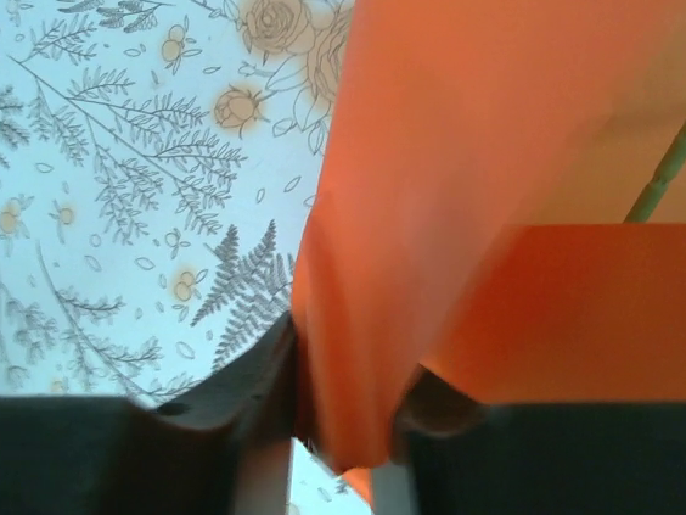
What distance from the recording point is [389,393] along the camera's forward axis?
0.086 meters

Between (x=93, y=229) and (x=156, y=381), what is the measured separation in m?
0.081

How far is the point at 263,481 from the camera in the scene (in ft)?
0.243

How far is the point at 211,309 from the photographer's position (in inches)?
8.30

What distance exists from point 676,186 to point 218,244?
0.172 meters

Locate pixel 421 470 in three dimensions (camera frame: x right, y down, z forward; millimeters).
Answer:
(8, 23, 51)

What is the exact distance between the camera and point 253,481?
0.066 metres

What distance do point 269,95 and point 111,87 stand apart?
0.282 ft

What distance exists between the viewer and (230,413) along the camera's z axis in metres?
0.072

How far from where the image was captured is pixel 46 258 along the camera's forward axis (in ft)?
0.795

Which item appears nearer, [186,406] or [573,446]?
[573,446]

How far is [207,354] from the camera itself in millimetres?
212

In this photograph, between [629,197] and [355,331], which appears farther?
[629,197]

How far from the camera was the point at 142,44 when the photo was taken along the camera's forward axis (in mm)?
220

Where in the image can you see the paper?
[466,119]

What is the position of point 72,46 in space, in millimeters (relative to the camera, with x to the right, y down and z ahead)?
(-135, -105, 234)

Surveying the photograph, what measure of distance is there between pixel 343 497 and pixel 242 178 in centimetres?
13.9

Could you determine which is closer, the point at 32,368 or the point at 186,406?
the point at 186,406
